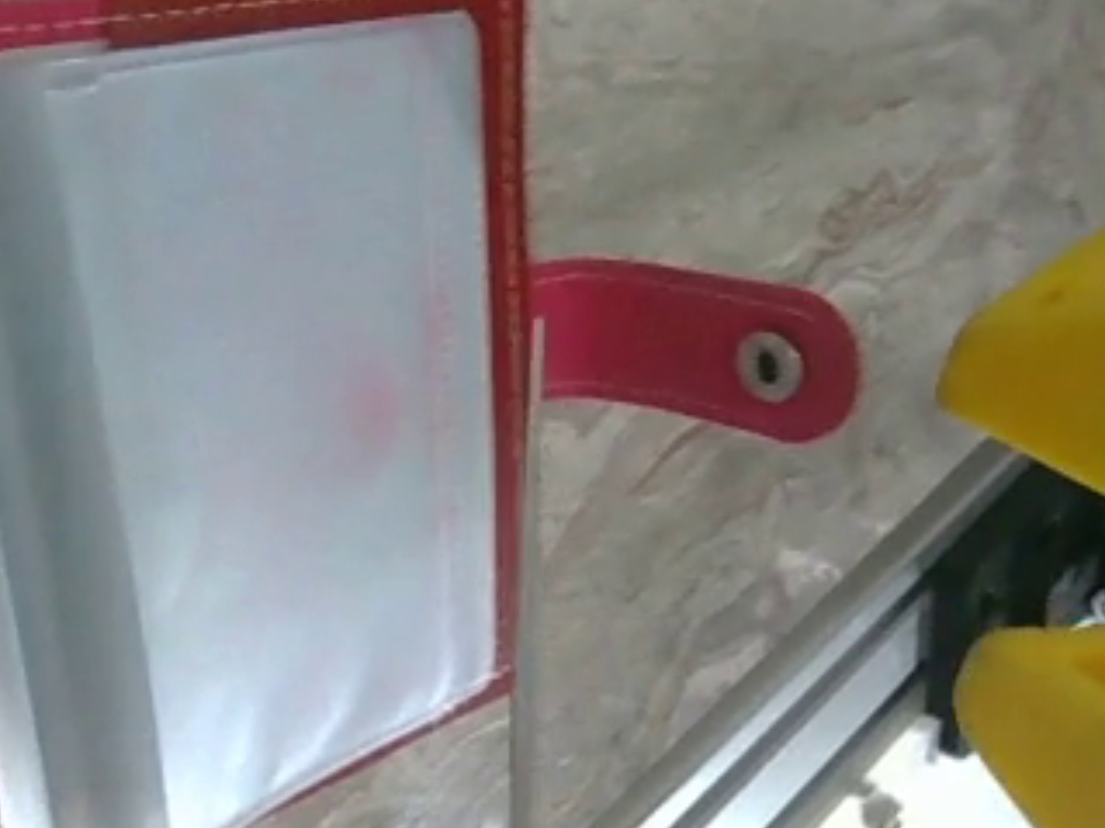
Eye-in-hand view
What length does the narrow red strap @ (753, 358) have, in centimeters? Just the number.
4.6
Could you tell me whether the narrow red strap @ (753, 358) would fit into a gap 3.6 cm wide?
Yes
